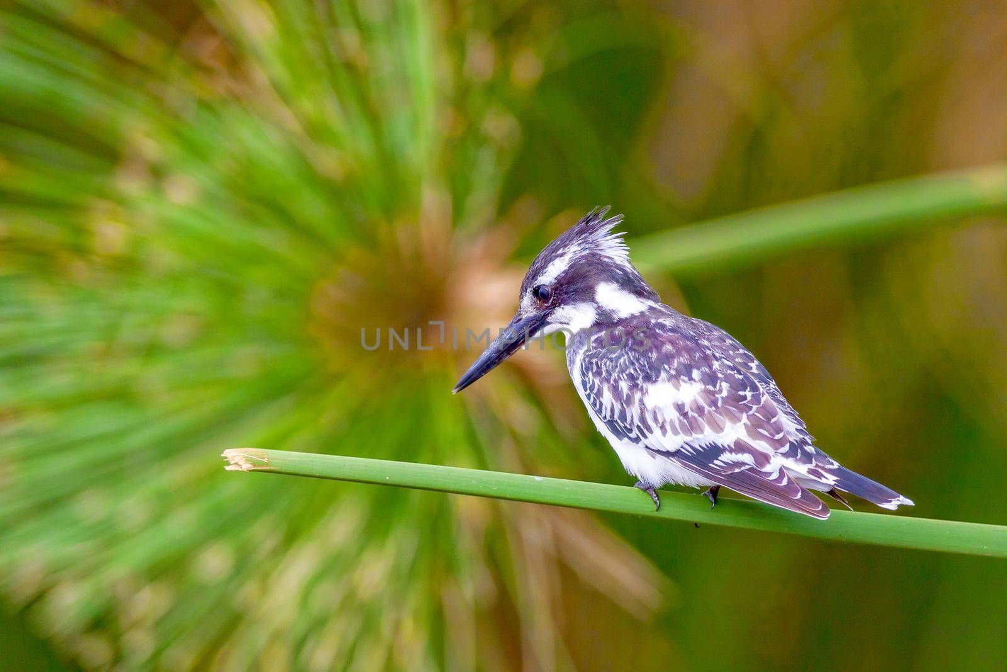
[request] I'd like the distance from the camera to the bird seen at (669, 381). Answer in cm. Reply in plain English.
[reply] From where the picture was taken, the bird seen at (669, 381) is about 42.9 cm away.
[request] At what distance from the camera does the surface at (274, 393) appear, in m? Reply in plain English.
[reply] The distance from the camera to the surface at (274, 393) is 0.445 m.
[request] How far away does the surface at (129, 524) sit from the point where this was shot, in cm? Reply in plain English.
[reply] The range from the camera to the surface at (129, 524) is 41.9 cm.
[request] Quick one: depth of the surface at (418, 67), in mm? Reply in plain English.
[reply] The surface at (418, 67) sits 469 mm from the camera.
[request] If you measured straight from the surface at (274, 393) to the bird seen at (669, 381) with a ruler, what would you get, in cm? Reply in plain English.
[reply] From the surface at (274, 393) to the bird seen at (669, 381) it is 16.7 cm.
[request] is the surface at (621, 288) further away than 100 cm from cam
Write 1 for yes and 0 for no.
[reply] 0
